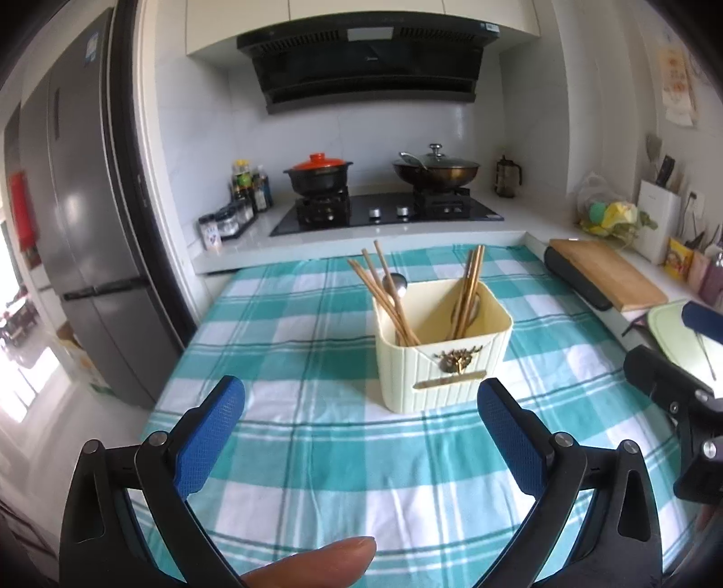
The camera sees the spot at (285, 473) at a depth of 0.281 meters.
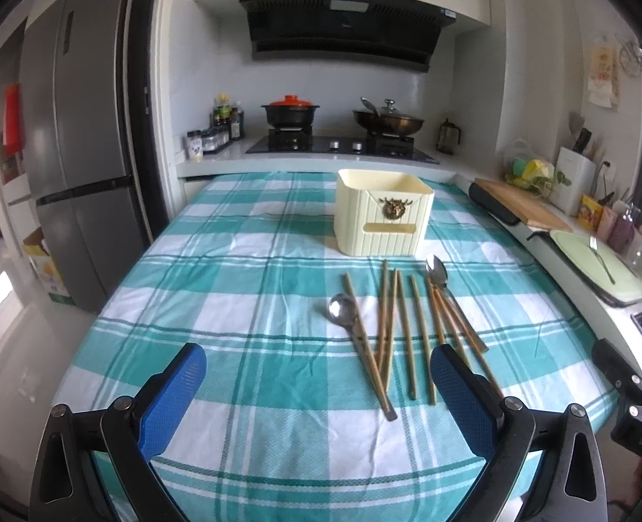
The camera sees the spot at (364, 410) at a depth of 0.236 meters.
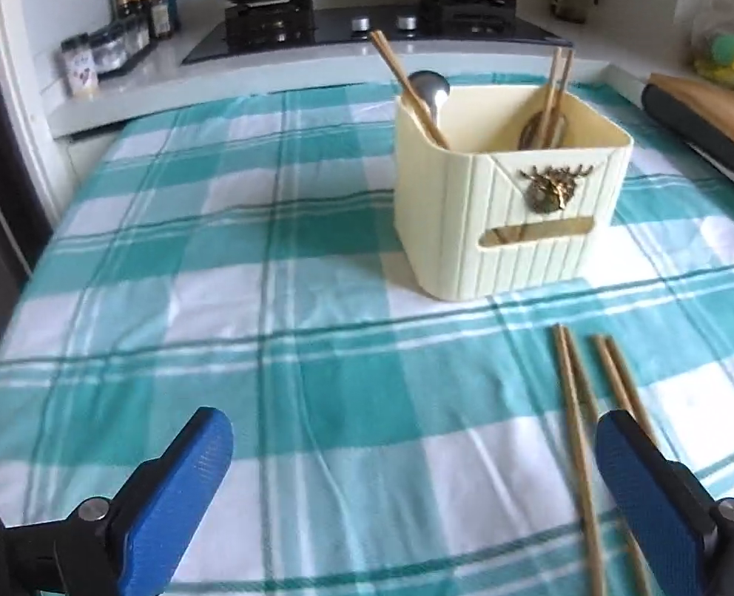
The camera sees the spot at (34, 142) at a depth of 0.581 meters.
